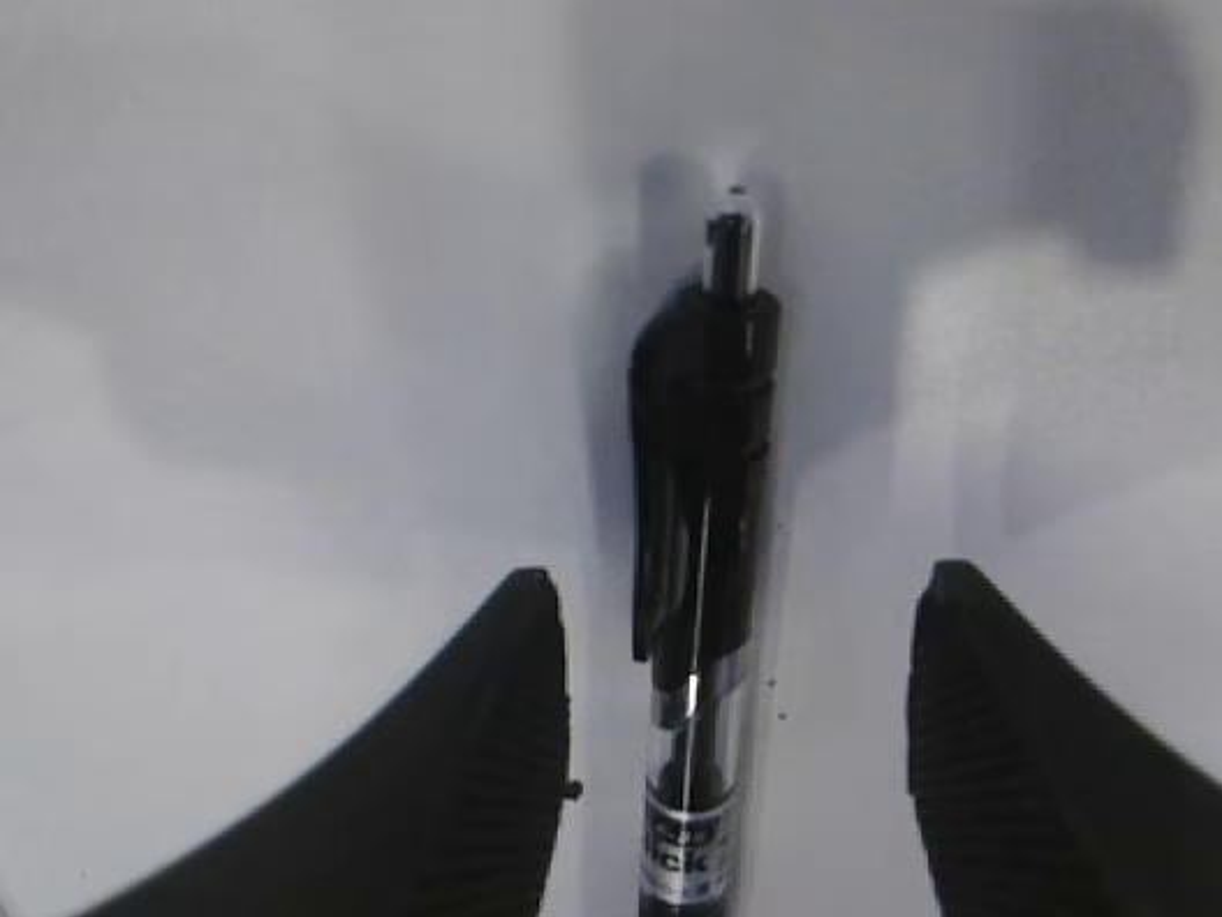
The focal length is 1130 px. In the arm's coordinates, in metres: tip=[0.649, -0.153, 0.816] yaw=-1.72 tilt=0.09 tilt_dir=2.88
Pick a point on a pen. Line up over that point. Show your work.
Pen: pixel (700, 547)
Spot straight below the gripper: (733, 555)
Offset right in the picture ≈ -0.004 m
Offset up in the picture ≈ 0.000 m
Picture right, in the arm's axes = (cos(yaw), sin(yaw)) = (cos(-1.72), sin(-1.72)) = (-0.149, -0.989)
Picture up, in the arm's axes = (-sin(yaw), cos(yaw)) = (0.989, -0.149)
Move = offset right × picture right + offset up × picture up = -0.004 × (-0.149, -0.989) + 0.000 × (0.989, -0.149) = (0.001, 0.004) m
Target = tip + move = (0.649, -0.153) + (0.001, 0.004) = (0.650, -0.149) m
Distance to move = √(0.001² + 0.004²) = 0.004 m
Lined up already (within 0.02 m)? 0.004 < 0.02, so yes
